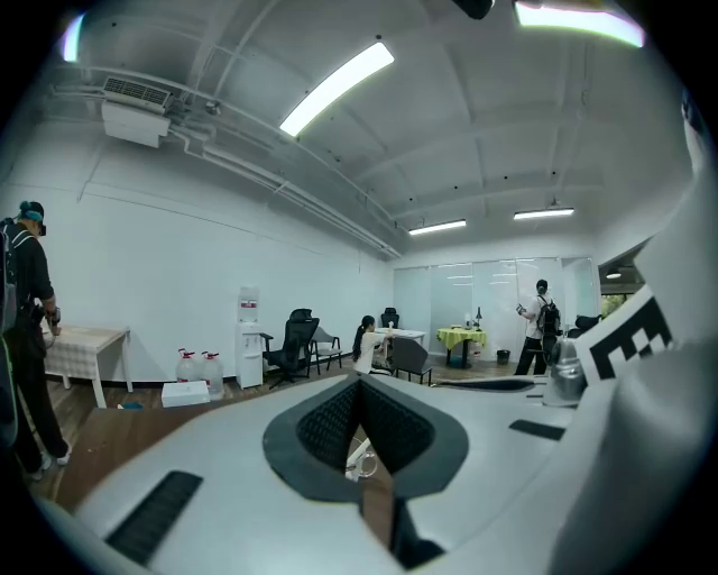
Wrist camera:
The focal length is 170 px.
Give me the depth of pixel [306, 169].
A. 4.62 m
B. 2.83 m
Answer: B
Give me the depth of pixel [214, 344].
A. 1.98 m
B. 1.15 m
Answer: A
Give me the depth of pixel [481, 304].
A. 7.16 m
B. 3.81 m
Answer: B
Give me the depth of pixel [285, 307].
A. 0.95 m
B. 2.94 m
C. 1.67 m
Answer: B
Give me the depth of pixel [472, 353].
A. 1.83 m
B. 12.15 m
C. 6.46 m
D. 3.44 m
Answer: D
